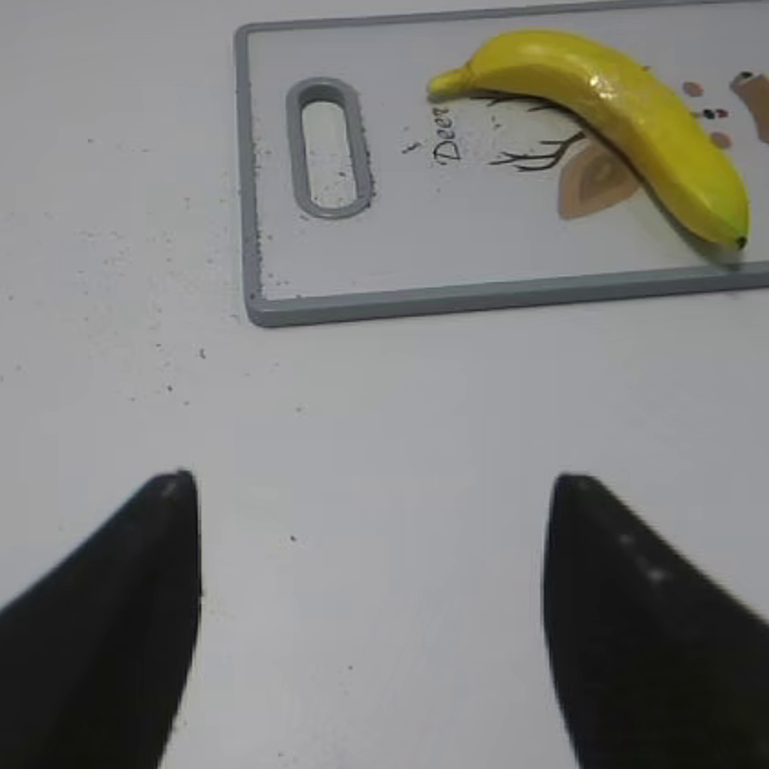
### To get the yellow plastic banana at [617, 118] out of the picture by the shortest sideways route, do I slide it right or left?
Right

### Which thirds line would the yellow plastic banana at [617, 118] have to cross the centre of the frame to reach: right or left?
Left

